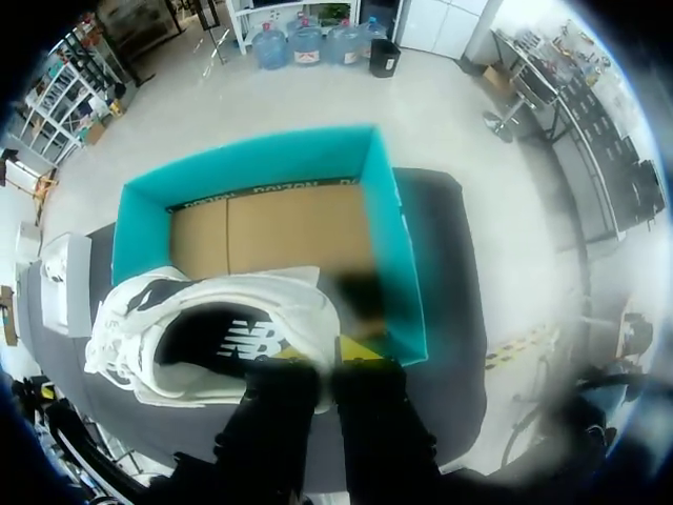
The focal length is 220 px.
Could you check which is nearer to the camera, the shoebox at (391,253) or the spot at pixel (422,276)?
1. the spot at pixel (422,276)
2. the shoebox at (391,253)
2
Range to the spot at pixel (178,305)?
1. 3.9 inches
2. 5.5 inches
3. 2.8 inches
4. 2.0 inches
1
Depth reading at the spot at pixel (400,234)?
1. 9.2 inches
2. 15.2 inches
1
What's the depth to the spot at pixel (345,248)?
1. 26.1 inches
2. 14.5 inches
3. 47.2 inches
2
